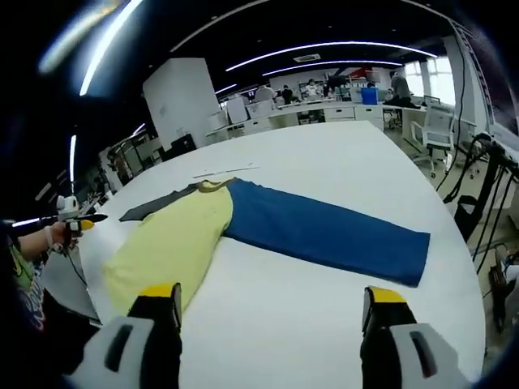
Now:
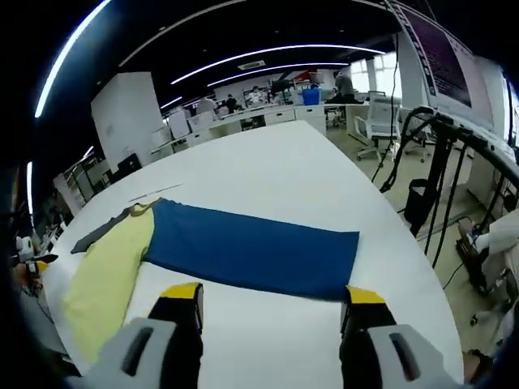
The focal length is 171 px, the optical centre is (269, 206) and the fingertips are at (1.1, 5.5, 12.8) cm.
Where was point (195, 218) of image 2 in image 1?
[280, 201]
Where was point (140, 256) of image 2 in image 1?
[221, 231]
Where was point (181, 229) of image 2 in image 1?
[268, 210]
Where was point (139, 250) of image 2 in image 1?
[220, 225]
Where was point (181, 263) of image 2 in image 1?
[272, 242]
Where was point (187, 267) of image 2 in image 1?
[280, 246]
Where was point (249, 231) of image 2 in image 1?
[338, 219]
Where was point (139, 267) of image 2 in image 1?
[218, 241]
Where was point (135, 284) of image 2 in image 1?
[211, 259]
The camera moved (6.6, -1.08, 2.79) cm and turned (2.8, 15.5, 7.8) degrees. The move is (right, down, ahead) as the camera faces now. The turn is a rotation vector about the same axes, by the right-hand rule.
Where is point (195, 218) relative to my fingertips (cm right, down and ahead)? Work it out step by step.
Same point in image 1: (280, 201)
Lens distortion: too large to triangulate
Depth: about 28.4 cm
Right of the camera: about -13.3 cm
Down from the camera: about 2.0 cm
From the fingertips = (right, down, depth) - fingertips = (-13.3, 2.0, 28.4) - (1.1, 5.5, 12.8) = (-14.4, -3.5, 15.6) cm
Would the fingertips close on that exact spot? no
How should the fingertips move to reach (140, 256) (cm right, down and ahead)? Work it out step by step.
Same point in image 1: (221, 231)
Lens distortion: too large to triangulate
Depth: about 21.5 cm
Right of the camera: about -21.4 cm
Down from the camera: about 8.2 cm
From the fingertips = (right, down, depth) - fingertips = (-21.4, 8.2, 21.5) - (1.1, 5.5, 12.8) = (-22.5, 2.7, 8.7) cm
Would the fingertips close on that exact spot? no
